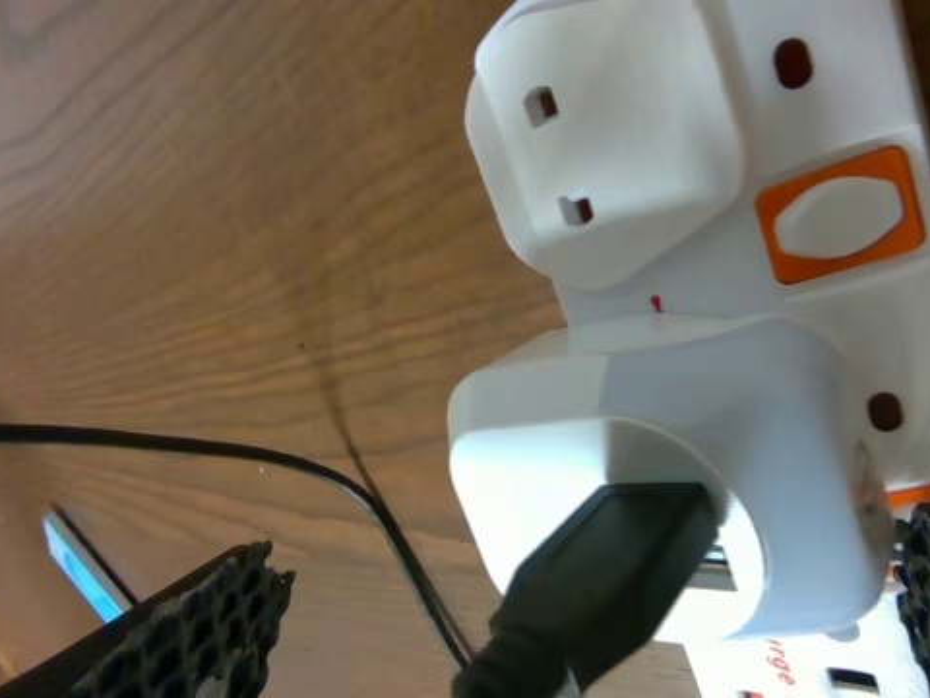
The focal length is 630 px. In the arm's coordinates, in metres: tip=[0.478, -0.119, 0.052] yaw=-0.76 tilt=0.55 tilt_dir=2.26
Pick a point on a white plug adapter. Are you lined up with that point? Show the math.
White plug adapter: pixel (603, 132)
Spot straight below the gripper: (703, 415)
Gap right in the picture ≈ -0.010 m
Gap up in the picture ≈ 0.062 m
Picture right, in the arm's axes = (cos(yaw), sin(yaw)) = (cos(-0.76), sin(-0.76)) = (0.725, -0.689)
Picture up, in the arm's axes = (-sin(yaw), cos(yaw)) = (0.689, 0.725)
Move = gap right * picture right + gap up * picture up = -0.010 * (0.725, -0.689) + 0.062 * (0.689, 0.725) = (0.035, 0.052) m
Goal = tip + move = (0.478, -0.119) + (0.035, 0.052) = (0.513, -0.067) m
Distance to move = sqrt(0.035^2 + 0.052^2) = 0.063 m
Lined up (within 0.02 m)? 0.063 >= 0.02, so no
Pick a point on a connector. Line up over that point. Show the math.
Connector: pixel (599, 582)
Spot straight below the gripper: (703, 415)
Gap right in the picture ≈ 0.018 m, ignoring height (the point only appears left of the landing spot because of the viewpoint)
Gap up in the picture ≈ 0.021 m, ignoring height (the point only appears below the landing spot because of the viewpoint)
Picture right, in the arm's axes = (cos(yaw), sin(yaw)) = (cos(-0.76), sin(-0.76)) = (0.725, -0.689)
Picture up, in the arm's axes = (-sin(yaw), cos(yaw)) = (0.689, 0.725)
Move = gap right * picture right + gap up * picture up = 0.018 * (0.725, -0.689) + 0.021 * (0.689, 0.725) = (0.028, 0.003) m
Goal = tip + move = (0.478, -0.119) + (0.028, 0.003) = (0.506, -0.116) m
Distance to move = sqrt(0.028^2 + 0.003^2) = 0.028 m
Lined up already (within 0.02 m)? 0.028 >= 0.02, so no
